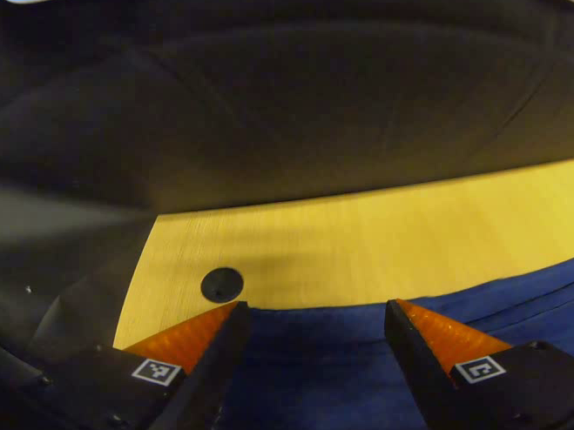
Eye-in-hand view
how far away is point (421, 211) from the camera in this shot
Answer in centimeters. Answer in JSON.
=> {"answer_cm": 34.4}
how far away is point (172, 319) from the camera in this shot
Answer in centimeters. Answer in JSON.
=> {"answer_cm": 29.8}
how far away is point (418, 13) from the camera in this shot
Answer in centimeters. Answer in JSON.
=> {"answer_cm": 12.5}
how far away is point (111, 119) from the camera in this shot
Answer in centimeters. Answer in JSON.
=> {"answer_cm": 20.4}
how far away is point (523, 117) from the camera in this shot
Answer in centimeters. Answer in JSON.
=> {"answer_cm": 21.5}
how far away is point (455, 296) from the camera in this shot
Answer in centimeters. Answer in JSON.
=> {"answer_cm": 24.6}
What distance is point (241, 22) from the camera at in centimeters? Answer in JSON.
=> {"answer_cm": 13.7}
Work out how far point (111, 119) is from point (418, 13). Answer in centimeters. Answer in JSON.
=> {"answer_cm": 26.5}
